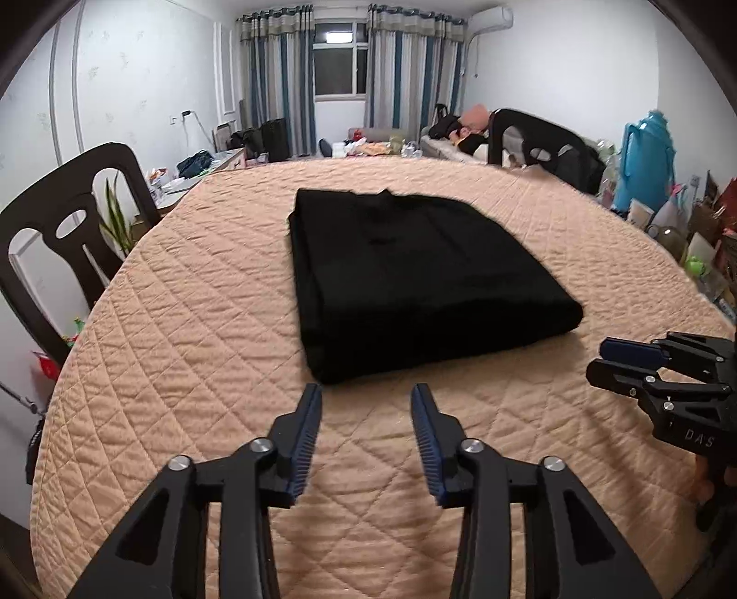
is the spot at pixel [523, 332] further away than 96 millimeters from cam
Yep
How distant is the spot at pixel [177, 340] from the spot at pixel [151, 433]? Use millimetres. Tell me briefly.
roughly 72 millimeters
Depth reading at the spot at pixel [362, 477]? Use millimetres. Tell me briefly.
Close to 115 millimeters.
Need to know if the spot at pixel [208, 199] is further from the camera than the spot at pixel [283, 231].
Yep
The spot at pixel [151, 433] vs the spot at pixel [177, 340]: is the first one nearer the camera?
Yep
